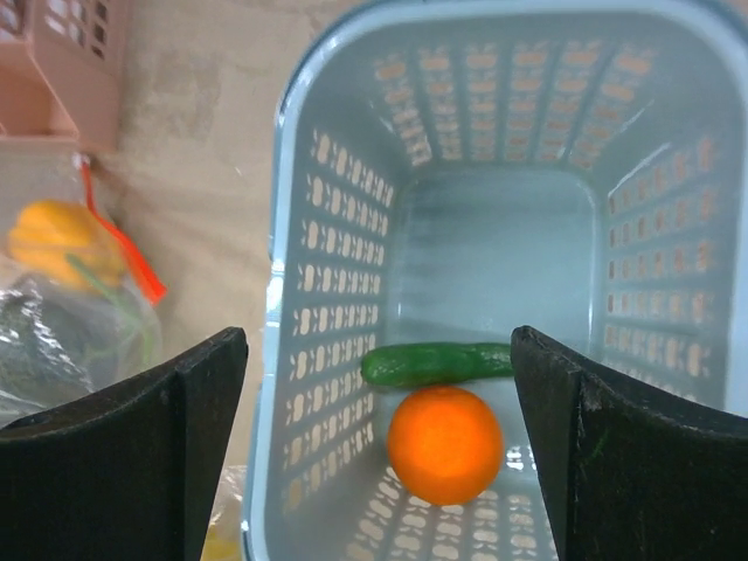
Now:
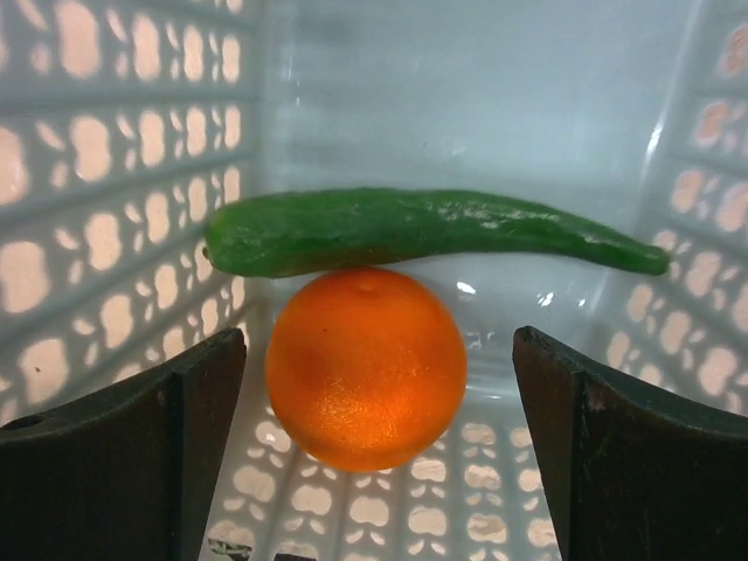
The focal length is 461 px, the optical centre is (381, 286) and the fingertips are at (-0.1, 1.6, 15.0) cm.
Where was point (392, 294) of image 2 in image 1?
[456, 393]
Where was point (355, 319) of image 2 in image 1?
[436, 405]
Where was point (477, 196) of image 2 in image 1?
[499, 345]
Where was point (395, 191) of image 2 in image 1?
[456, 343]
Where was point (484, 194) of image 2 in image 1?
[503, 344]
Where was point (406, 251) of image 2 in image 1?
[463, 374]
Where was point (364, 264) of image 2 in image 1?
[440, 382]
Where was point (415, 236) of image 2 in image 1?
[468, 366]
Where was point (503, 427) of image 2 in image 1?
[535, 497]
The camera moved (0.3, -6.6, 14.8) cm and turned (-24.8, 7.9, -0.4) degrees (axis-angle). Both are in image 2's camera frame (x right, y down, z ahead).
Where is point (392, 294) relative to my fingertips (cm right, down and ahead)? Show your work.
In image 1: (456, 393)
Lens distortion: small
Corrected for the turn = (456, 393) rotated by (24.8, -7.9, 0.4) degrees = (391, 190)
Parallax in y = 190 - 294 = -104 px
Pixels from centre = 190 - 286 = -96 px
Depth = (focal length * move down - pixels from centre * move ahead) / parallax = (461 * (-6.6) - (-96) * 14.8) / (-104) = (-3042.6 - (-1420.8)) / (-104) = -1621.8 / (-104) = 15.6 cm
Right of the camera = (x - centre x) * depth / focal length = (392 - 381) * 15.6 / 461 = 0.4 cm
Down from the camera = (y - centre y) * depth / focal length = (294 - 286) * 15.6 / 461 = 0.3 cm
From the fingertips = (right, down, depth) - fingertips = (0.4, 0.3, 15.6) - (-0.1, 1.6, 15.0) = (0.5, -1.3, 0.6) cm
Would closing now pinch that exact spot? maybe
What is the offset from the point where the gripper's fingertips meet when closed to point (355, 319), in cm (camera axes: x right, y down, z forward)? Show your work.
In image 1: (436, 405)
Lens distortion: small
Corrected for the turn = (436, 405) rotated by (24.8, -7.9, 0.4) degrees = (371, 202)
Parallax in y = 202 - 319 = -117 px
Pixels from centre = 202 - 286 = -84 px
Depth = (focal length * move down - pixels from centre * move ahead) / parallax = (461 * (-6.6) - (-84) * 14.8) / (-117) = (-3042.6 - (-1243.2)) / (-117) = -1799.4 / (-117) = 15.4 cm
Right of the camera = (x - centre x) * depth / focal length = (355 - 381) * 15.4 / 461 = -0.9 cm
Down from the camera = (y - centre y) * depth / focal length = (319 - 286) * 15.4 / 461 = 1.1 cm
From the fingertips = (right, down, depth) - fingertips = (-0.9, 1.1, 15.4) - (-0.1, 1.6, 15.0) = (-0.8, -0.5, 0.4) cm
Would closing now pinch that exact spot? maybe
